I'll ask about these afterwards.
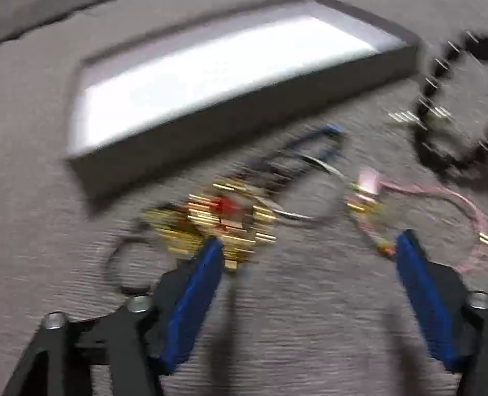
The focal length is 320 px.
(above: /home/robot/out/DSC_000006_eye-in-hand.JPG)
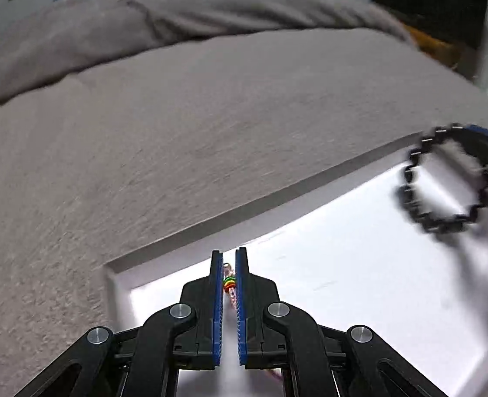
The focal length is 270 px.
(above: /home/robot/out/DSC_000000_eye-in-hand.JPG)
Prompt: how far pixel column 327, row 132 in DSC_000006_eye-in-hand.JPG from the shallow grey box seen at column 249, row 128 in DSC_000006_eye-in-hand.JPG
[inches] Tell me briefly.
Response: approx 2.1 inches

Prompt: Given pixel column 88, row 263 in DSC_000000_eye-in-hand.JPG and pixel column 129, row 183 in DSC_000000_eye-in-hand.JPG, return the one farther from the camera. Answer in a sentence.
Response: Pixel column 129, row 183 in DSC_000000_eye-in-hand.JPG is further.

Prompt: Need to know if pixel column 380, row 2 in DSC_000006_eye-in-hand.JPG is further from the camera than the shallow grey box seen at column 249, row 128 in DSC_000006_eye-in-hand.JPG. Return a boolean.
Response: True

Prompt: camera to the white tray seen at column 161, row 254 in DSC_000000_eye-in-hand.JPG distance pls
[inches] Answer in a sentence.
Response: It's roughly 6.1 inches from the lens.

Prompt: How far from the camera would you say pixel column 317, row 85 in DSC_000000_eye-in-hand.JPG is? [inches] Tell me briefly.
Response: 13.7 inches or so.

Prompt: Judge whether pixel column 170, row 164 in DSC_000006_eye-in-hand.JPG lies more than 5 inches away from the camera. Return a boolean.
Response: True

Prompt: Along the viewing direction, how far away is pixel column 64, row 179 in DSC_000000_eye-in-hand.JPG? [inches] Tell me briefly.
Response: Around 9.2 inches.

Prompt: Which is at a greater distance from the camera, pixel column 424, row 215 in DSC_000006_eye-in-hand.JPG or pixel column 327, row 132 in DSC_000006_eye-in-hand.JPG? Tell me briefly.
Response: Pixel column 327, row 132 in DSC_000006_eye-in-hand.JPG.

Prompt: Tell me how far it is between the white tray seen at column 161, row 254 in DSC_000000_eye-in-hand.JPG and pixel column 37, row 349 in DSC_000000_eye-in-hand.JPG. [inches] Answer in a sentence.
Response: The distance is about 5.0 inches.

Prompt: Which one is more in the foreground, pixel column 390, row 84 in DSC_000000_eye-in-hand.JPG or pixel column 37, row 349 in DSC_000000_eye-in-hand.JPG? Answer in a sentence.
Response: The nearer one is pixel column 37, row 349 in DSC_000000_eye-in-hand.JPG.

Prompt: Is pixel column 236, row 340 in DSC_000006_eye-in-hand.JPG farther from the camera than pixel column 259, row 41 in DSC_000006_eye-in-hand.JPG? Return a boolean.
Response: False

